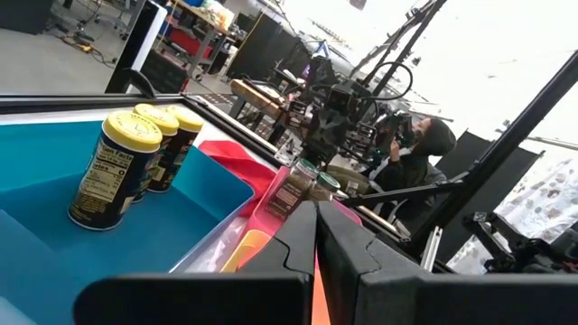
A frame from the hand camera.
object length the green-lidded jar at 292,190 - 112 mm.
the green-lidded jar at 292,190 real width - 47 mm.
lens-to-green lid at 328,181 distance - 502 mm.
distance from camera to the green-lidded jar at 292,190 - 512 mm.
